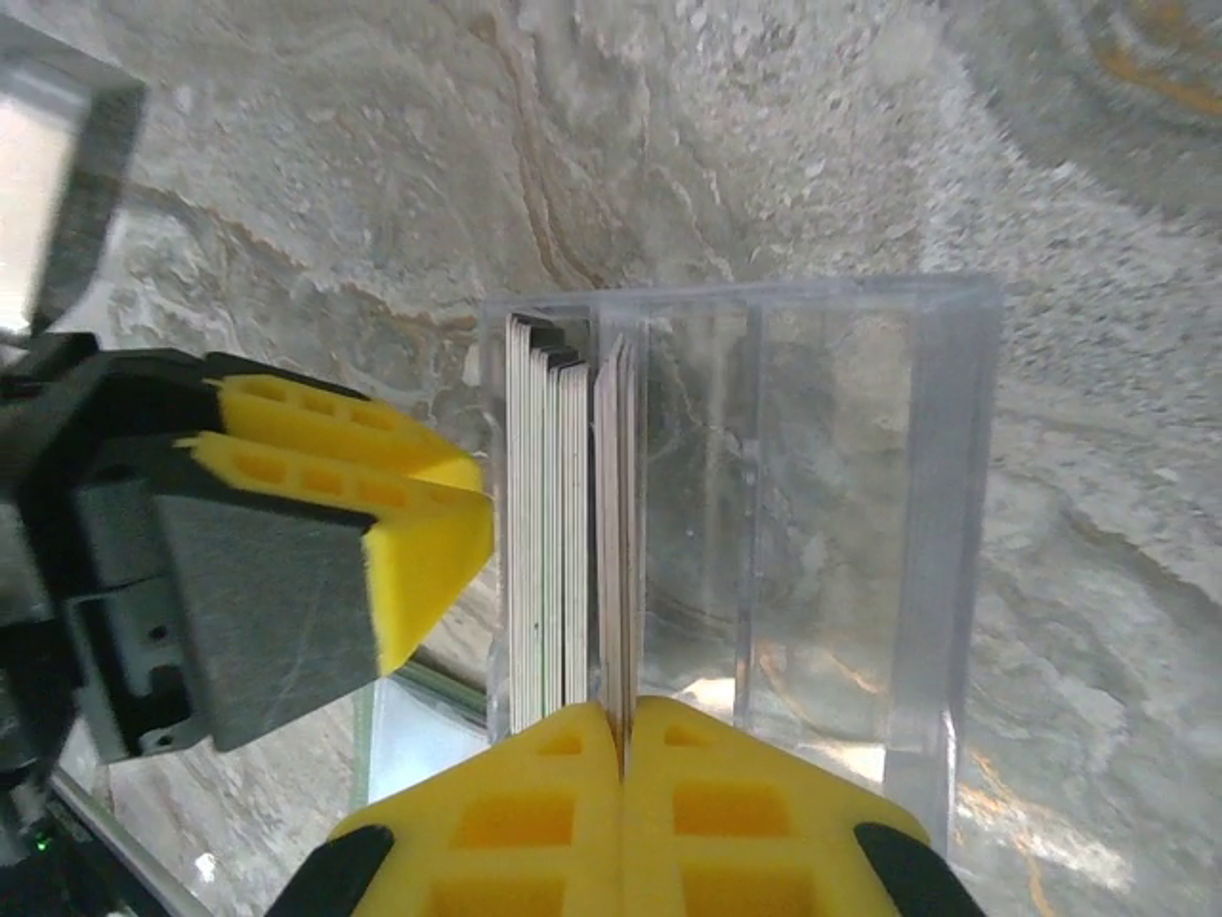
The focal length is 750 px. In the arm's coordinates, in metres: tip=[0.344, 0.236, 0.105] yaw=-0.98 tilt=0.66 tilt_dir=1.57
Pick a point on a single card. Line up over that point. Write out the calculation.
Single card: at (617, 514)
Going straight down, the gripper lands at: (836, 580)
Error right in the image: about -0.001 m
Error up in the image: about 0.029 m
Image right, in the arm's axes = (cos(yaw), sin(yaw)) = (cos(-0.98), sin(-0.98)) = (0.557, -0.830)
Image up, in the arm's axes = (-sin(yaw), cos(yaw)) = (0.830, 0.557)
Move = error right * image right + error up * image up = -0.001 * (0.557, -0.830) + 0.029 * (0.830, 0.557) = (0.024, 0.017) m
New position = tip + move = (0.344, 0.236) + (0.024, 0.017) = (0.368, 0.253) m
Length of the move = sqrt(0.024^2 + 0.017^2) = 0.029 m
Already lined up (within 0.02 m)? 0.029 >= 0.02, so no
